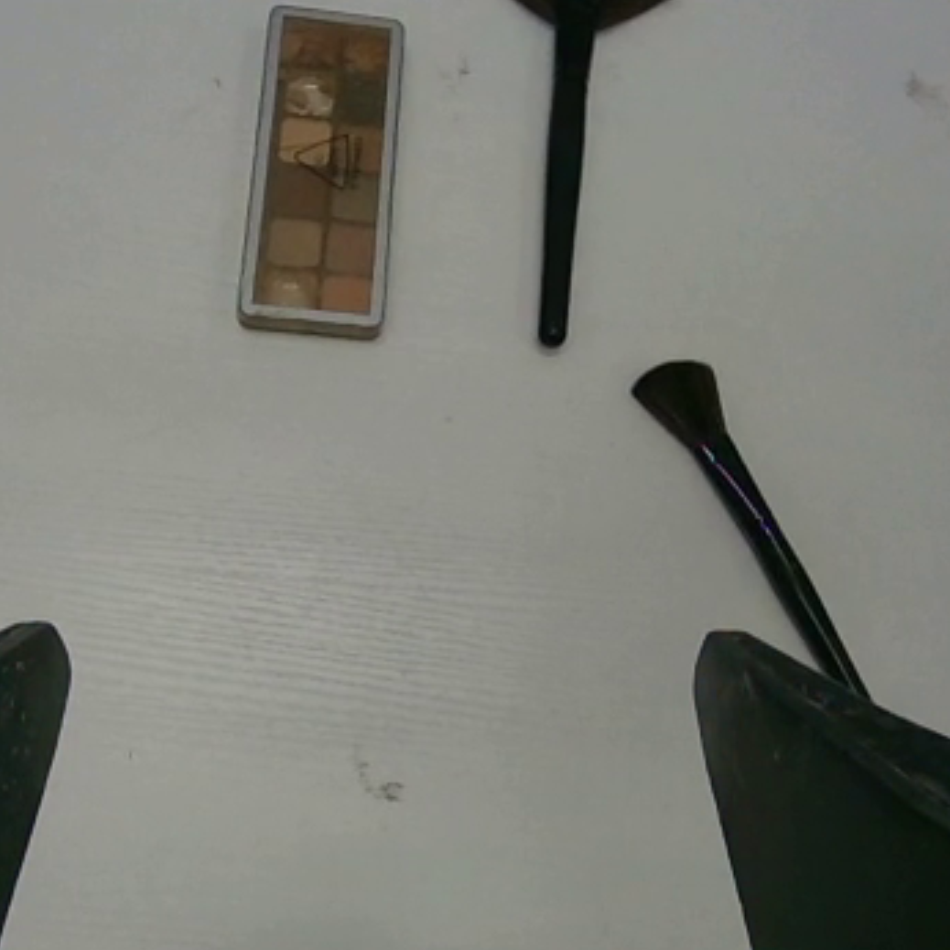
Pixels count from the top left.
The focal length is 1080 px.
Operator: In the real world, how wide is the palette seen at column 319, row 207? Tell me briefly.
Robot: Approximately 4.9 cm.
Operator: How far does the fan brush seen at column 569, row 97 lie from the point of view of this shot? Tell me briefly.
Robot: About 40.7 cm from the camera.
